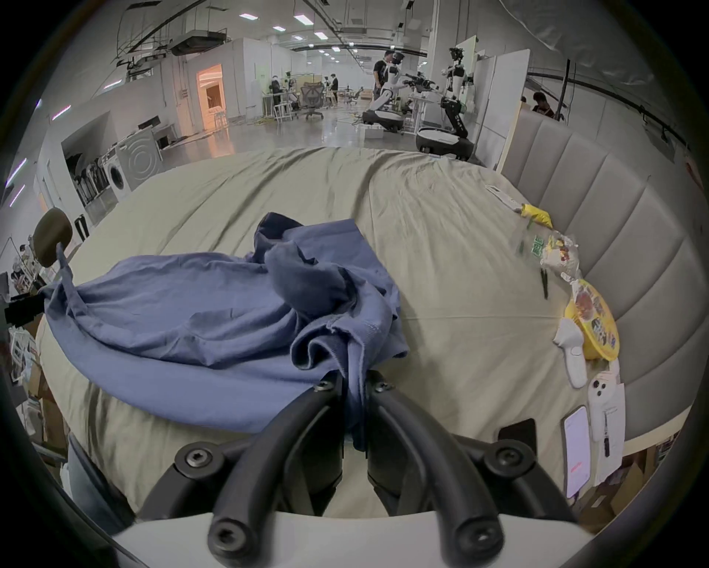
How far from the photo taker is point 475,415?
196 mm

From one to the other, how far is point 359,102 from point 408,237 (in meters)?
6.693

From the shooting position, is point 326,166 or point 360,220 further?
point 326,166

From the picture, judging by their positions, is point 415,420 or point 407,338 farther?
point 407,338

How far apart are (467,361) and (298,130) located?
4420 millimetres

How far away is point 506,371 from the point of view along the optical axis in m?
0.228

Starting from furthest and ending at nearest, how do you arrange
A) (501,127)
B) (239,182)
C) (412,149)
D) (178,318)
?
(412,149) → (501,127) → (239,182) → (178,318)

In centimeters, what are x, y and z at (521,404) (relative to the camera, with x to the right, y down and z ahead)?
(23.0, 16.5, 19.6)

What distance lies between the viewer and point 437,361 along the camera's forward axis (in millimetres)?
241

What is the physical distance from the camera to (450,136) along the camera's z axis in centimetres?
193.3

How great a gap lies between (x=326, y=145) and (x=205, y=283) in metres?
2.969

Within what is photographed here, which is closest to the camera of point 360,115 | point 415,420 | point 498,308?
point 415,420

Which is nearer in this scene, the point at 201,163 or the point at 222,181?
the point at 222,181

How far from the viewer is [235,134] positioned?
3525mm

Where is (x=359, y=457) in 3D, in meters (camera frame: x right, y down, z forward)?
(0.005, 0.181, 0.171)

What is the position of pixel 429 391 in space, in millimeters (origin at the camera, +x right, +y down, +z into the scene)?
(88, 127, 218)

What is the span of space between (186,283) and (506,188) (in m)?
0.999

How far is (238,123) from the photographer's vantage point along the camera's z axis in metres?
4.313

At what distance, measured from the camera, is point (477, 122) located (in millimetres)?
2191

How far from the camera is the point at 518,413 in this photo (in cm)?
18.9

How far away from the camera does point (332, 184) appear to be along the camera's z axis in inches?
19.83

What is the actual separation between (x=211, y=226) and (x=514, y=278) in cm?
64.5

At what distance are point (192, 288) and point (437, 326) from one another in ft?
1.198
